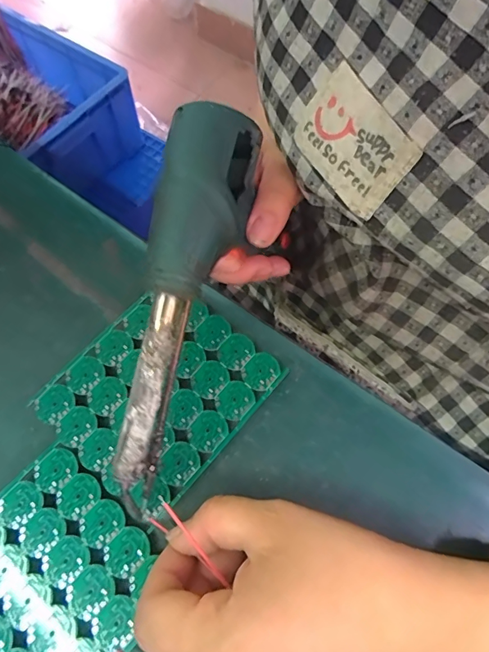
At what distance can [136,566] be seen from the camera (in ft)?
0.66

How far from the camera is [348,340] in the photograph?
0.994 ft

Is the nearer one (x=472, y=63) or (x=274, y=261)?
(x=472, y=63)

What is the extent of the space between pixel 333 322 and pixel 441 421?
0.10 m

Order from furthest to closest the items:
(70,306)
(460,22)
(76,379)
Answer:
(70,306), (76,379), (460,22)

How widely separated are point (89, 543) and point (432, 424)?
21.9cm

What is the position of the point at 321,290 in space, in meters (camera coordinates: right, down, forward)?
(0.049, -0.022, 0.277)

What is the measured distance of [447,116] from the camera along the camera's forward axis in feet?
0.51

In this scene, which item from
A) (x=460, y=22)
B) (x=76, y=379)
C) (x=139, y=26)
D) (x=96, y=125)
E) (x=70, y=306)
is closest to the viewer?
(x=460, y=22)

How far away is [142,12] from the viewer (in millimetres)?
1853

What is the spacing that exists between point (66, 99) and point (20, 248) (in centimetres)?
77.0

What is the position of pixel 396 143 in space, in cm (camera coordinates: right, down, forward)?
(6.0, -7.1, 17.0)

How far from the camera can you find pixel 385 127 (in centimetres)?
17.2

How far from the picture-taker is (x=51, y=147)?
0.80m

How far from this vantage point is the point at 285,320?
320mm

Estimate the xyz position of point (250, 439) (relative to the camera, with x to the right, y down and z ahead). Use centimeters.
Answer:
(0.3, 6.1, 23.4)

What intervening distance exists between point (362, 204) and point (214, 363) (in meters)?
0.11

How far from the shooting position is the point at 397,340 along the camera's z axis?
0.859 feet

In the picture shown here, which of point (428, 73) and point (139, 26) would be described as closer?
point (428, 73)

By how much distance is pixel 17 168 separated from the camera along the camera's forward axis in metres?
0.32

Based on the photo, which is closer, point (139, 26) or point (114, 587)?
point (114, 587)

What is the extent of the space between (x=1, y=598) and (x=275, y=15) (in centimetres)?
30.0

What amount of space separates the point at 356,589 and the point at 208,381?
12.2 centimetres
